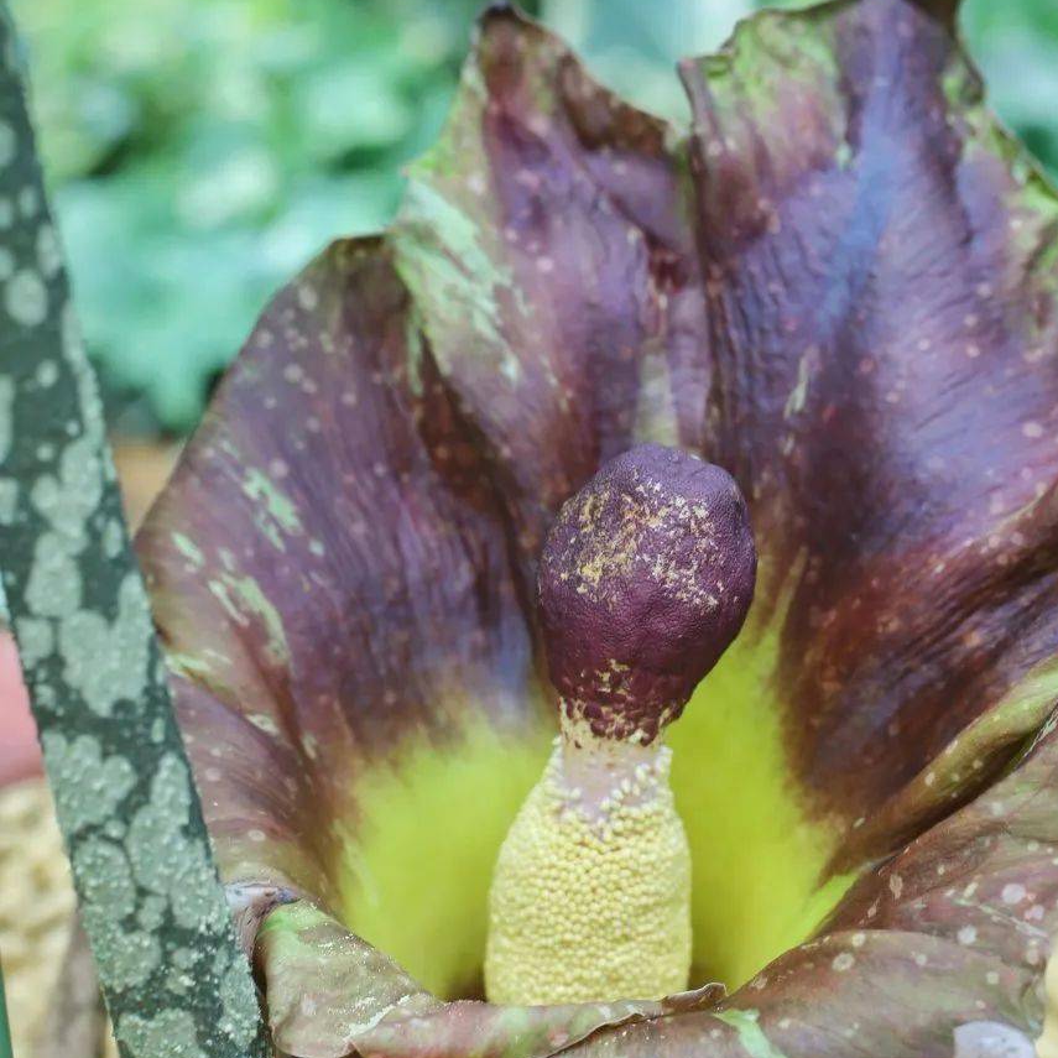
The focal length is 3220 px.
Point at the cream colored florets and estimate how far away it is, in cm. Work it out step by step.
Pixel: (593, 880)
Edge pixels: (568, 1001), (620, 743)
Size in the image = √((620 − 568)² + (1001 − 743)²) = 263 px
Physical size ≈ 5.5 cm
Depth = focal length × physical size / size in the image = 3220 × 5.5 / 263 = 67.3 cm
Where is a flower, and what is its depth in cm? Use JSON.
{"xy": [798, 746], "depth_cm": 70.6}
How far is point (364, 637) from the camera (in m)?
0.698
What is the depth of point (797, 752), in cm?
70.7
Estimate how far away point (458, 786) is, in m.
0.718
